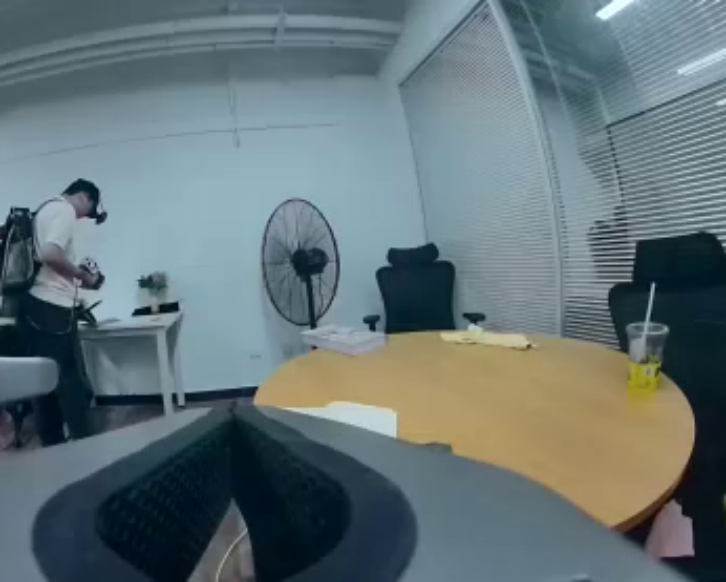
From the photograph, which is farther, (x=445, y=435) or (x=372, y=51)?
(x=372, y=51)

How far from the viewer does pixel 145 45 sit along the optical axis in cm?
142.9

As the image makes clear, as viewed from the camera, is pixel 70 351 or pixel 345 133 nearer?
pixel 70 351

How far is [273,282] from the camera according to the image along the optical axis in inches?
74.80

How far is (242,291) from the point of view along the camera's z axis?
7.356ft

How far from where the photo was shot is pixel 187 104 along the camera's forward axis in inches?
76.85

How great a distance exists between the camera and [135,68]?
1.724 m

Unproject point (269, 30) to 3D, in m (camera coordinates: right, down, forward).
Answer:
(-0.529, -1.887, 1.792)

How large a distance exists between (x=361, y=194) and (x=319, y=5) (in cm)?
174.1

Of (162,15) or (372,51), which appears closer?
(162,15)

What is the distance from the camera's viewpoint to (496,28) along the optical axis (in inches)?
57.68

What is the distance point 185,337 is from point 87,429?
103.9cm

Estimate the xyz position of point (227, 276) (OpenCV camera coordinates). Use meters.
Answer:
(-0.980, -0.095, 2.189)

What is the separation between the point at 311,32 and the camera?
1.943 metres

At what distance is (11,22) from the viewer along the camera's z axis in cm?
88.7

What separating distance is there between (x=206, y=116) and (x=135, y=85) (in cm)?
69.8

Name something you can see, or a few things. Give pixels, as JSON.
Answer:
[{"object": "notebook", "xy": [353, 419]}]

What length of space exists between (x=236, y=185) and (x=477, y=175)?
5.457 ft
